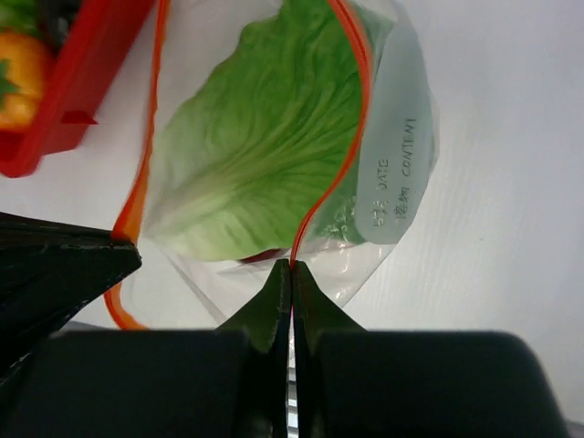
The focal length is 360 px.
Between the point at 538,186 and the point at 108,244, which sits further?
the point at 538,186

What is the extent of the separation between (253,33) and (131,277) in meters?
0.28

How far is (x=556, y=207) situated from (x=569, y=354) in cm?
14.7

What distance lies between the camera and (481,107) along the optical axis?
29.3 cm

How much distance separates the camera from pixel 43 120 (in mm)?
276

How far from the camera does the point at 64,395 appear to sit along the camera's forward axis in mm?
31

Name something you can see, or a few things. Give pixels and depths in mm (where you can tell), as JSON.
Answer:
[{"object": "red rectangular plastic tray", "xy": [91, 73], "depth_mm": 280}, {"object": "leafy green-white toy cabbage", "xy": [265, 137]}]

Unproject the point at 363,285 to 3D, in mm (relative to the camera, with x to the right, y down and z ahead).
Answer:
(67, 61, 352)

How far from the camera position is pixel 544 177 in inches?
11.78

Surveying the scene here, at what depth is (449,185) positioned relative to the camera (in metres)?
0.31

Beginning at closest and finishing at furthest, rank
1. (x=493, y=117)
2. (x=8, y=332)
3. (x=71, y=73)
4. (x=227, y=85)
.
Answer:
(x=8, y=332) < (x=227, y=85) < (x=71, y=73) < (x=493, y=117)

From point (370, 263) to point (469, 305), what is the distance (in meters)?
0.10

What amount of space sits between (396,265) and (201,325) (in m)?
0.22

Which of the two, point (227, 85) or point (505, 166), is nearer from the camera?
point (227, 85)

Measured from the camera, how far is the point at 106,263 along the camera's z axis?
0.14m

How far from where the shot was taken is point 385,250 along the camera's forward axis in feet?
1.11

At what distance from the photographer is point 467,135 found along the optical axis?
0.987 feet

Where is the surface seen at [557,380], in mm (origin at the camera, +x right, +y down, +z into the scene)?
(255, 154, 345)
